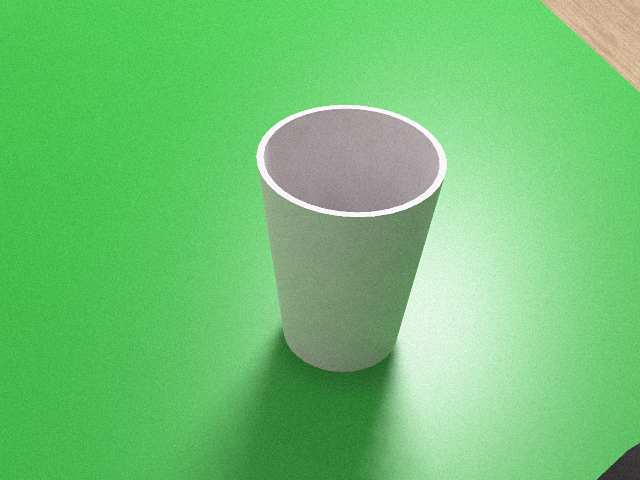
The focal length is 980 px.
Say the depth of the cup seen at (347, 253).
40.7 cm
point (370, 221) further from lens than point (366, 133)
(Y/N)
N
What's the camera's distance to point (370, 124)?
45.4 cm
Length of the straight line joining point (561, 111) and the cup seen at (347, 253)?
30.0 cm
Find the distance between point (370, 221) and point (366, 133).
7.6 cm
